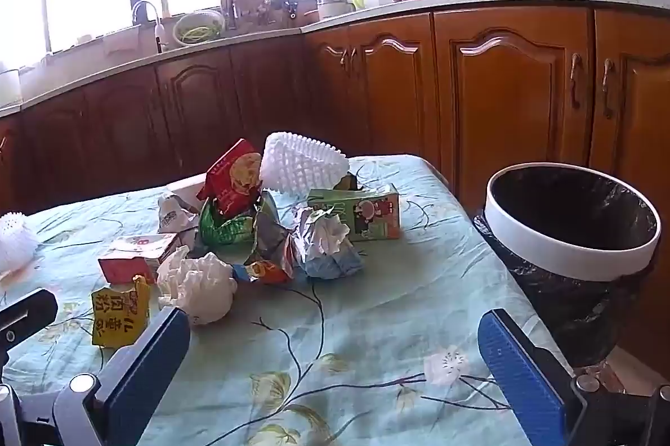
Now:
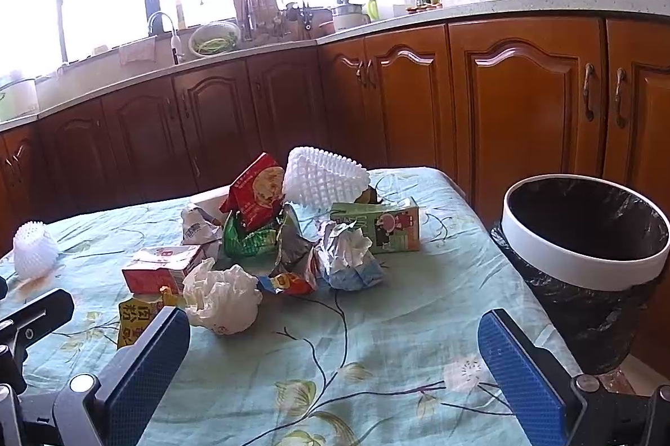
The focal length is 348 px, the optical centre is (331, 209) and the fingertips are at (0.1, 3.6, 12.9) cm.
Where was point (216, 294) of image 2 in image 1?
[189, 283]
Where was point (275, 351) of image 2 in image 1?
[250, 341]
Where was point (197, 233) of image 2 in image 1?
[174, 221]
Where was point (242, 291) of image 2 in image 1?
[216, 280]
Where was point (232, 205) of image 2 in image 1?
[209, 192]
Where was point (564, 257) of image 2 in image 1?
[551, 246]
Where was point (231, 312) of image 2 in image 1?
[204, 301]
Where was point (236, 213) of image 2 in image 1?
[212, 200]
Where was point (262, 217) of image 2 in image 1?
[239, 205]
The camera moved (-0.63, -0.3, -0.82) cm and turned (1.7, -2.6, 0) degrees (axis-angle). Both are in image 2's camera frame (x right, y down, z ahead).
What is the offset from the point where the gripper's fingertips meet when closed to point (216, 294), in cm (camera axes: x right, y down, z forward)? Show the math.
Match in image 1: (189, 283)
Lens distortion: too large to triangulate
Depth by eye ≈ 23.7 cm
Right of the camera ≈ -8.3 cm
Down from the camera ≈ 6.2 cm
From the fingertips = (right, down, depth) − fingertips = (-8.3, 6.2, 23.7) − (0.1, 3.6, 12.9) = (-8.4, 2.6, 10.8) cm
Would closing now pinch that exact spot? no
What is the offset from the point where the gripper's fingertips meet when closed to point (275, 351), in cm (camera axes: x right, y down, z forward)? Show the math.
Match in image 1: (250, 341)
Lens distortion: small
With the camera's turn undone = (250, 341) rotated by (-1.7, 2.6, 0) degrees = (266, 352)
Disparity in x = 266 − 275 = -9 px, too small to triangulate
Depth by eye ≈ 23.2 cm
Right of the camera ≈ -4.0 cm
Down from the camera ≈ 10.1 cm
From the fingertips = (right, down, depth) − fingertips = (-4.0, 10.1, 23.2) − (0.1, 3.6, 12.9) = (-4.1, 6.5, 10.3) cm
Would closing now pinch that exact spot? no
